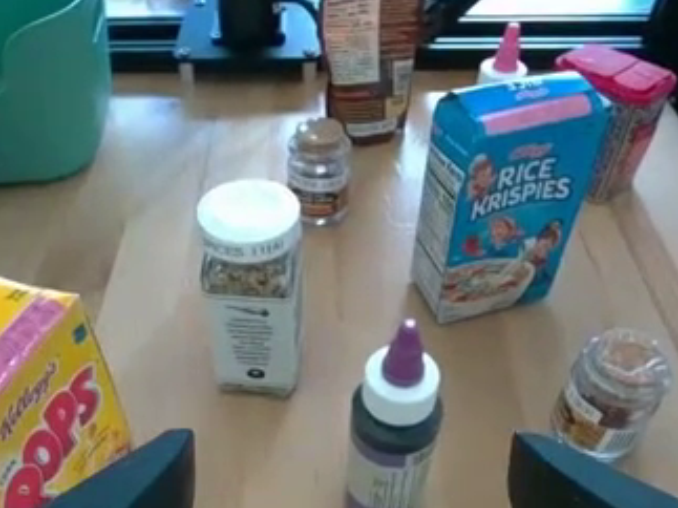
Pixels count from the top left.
<question>If this photo were rotated 90 degrees clockwise, would the purple-tipped bottle @ (391, 431) be below or above the white-capped jar?
1: below
2: above</question>
<answer>1</answer>
<question>Seen from the camera, is the motion left or right when the hand shifts sideways from where the white-capped jar is to where the purple-tipped bottle @ (391, 431) is?
1: left
2: right</question>
<answer>2</answer>
